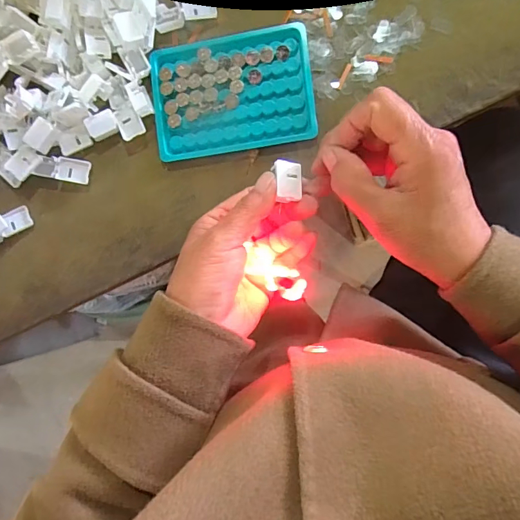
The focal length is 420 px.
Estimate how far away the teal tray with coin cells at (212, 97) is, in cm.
33.9
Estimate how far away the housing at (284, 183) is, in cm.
28.7
